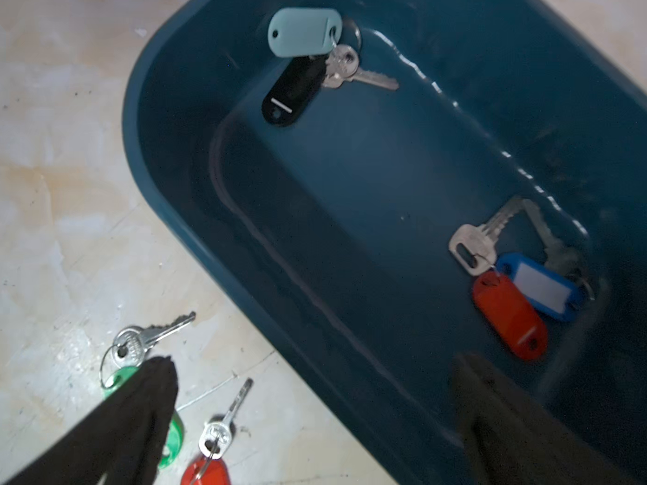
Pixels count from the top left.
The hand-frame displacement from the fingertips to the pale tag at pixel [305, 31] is 0.4 cm to the left, 8.9 cm up and 12.4 cm forward.
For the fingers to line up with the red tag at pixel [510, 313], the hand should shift 10.6 cm to the right.
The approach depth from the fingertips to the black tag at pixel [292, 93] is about 12.3 cm.
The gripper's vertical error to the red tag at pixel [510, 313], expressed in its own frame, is 3.7 cm down.
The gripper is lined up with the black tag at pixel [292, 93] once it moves 1.1 cm to the left and 6.0 cm up.
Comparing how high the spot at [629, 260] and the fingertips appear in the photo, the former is higher.
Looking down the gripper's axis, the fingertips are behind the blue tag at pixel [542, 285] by 7.4 cm.
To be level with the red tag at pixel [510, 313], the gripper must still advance 6.3 cm.
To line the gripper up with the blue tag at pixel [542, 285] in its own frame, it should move 12.7 cm to the right and 2.8 cm down.
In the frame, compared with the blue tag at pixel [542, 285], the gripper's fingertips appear lower.
